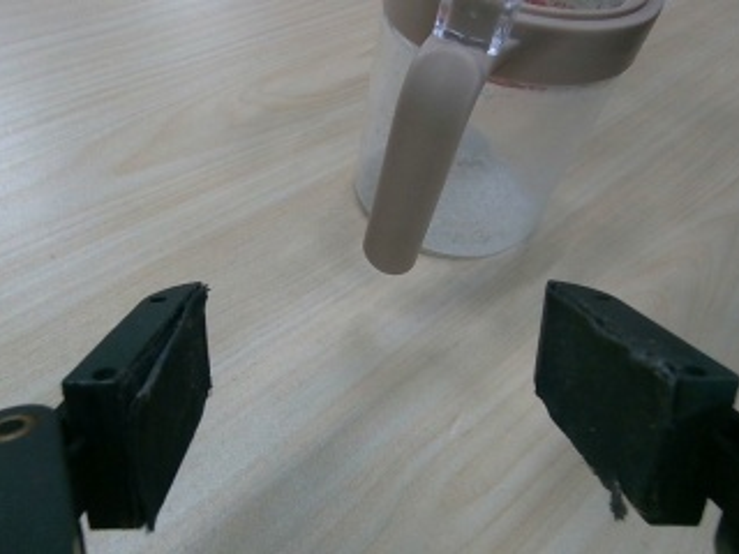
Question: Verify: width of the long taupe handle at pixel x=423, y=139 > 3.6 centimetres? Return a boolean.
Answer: False

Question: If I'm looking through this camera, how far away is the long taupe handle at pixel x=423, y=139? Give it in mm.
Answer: 122 millimetres.

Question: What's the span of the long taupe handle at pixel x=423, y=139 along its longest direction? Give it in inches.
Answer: 2.6 inches.

